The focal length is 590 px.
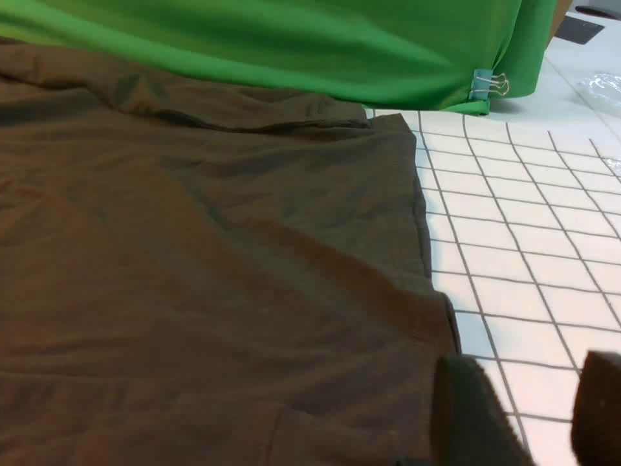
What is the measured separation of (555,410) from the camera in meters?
0.313

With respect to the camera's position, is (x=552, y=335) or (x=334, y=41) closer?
(x=552, y=335)

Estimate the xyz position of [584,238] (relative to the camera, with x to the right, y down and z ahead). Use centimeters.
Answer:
(21.8, 0.4, 46.7)

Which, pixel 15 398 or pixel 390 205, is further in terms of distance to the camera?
pixel 390 205

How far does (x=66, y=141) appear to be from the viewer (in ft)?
1.558

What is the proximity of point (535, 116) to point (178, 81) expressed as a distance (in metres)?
0.404

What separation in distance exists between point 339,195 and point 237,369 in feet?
0.655

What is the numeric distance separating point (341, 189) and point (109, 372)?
0.796ft

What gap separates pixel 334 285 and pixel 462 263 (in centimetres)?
10.4

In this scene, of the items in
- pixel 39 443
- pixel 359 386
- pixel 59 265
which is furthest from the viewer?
pixel 59 265

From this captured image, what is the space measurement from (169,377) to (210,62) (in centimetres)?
41.3

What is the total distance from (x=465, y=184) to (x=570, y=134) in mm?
211

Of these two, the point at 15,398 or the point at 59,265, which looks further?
the point at 59,265

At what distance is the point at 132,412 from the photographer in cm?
27.6

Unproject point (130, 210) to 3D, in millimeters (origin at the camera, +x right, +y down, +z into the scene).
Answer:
(-124, -15, 406)

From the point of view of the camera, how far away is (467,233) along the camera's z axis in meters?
0.449

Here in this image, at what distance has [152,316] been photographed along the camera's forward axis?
0.330 m

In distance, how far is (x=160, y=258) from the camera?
1.196 ft

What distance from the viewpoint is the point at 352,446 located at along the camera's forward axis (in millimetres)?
275

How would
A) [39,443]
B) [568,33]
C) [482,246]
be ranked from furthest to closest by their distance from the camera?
[568,33]
[482,246]
[39,443]

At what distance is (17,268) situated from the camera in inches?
13.52

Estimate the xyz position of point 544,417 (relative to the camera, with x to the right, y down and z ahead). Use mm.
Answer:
(123, 98, 308)

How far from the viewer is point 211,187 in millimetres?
449
